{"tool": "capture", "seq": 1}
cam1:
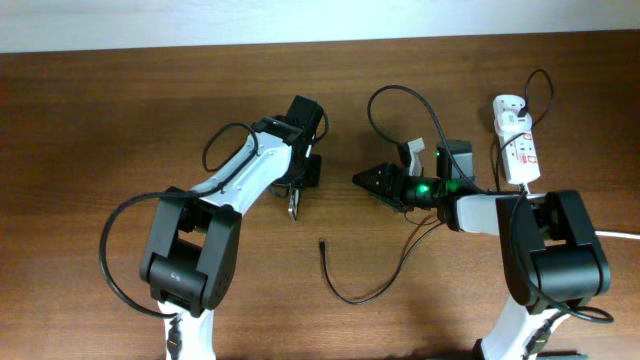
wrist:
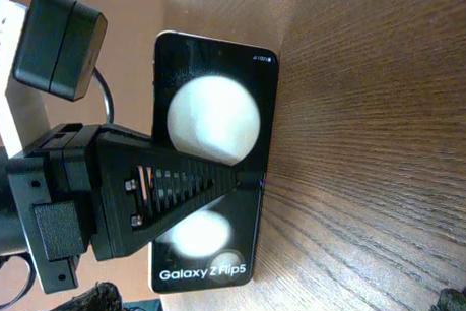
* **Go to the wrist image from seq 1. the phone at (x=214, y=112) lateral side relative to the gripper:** left
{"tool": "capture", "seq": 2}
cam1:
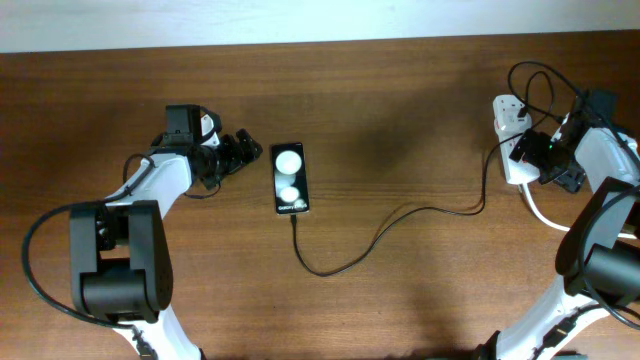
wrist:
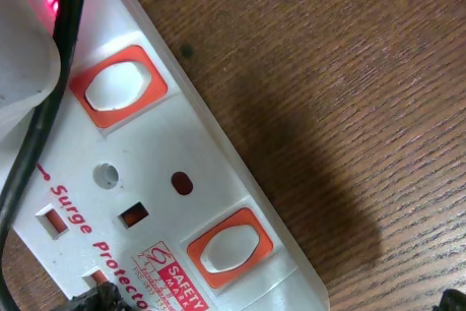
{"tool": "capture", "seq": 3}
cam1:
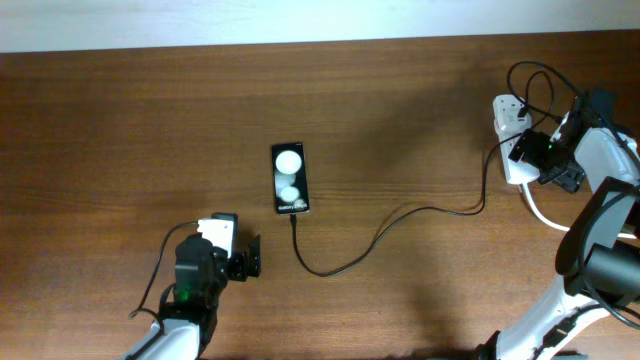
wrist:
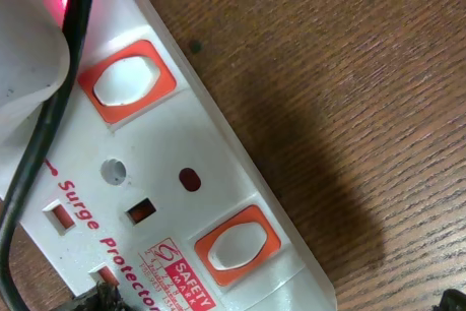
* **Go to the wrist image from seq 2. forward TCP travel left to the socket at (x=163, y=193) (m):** 0.014
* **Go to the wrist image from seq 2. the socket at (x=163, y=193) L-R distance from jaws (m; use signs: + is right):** -0.035
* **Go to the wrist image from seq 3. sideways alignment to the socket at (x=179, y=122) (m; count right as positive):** -0.029
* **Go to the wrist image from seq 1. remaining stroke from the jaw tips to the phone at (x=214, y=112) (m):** 0.124
